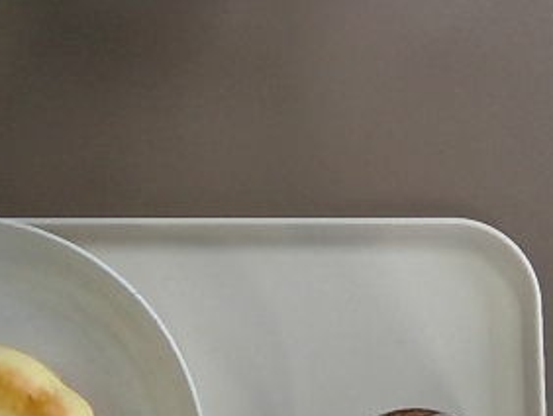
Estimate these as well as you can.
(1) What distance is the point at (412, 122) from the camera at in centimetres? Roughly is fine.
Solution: 38
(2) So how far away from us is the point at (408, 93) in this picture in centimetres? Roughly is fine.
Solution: 38
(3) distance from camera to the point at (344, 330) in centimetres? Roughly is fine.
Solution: 36
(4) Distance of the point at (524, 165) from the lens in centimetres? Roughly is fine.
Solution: 37
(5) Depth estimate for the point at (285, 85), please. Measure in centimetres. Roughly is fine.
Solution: 39
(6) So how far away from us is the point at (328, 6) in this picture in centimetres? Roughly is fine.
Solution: 39
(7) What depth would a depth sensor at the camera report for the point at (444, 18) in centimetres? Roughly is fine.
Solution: 39
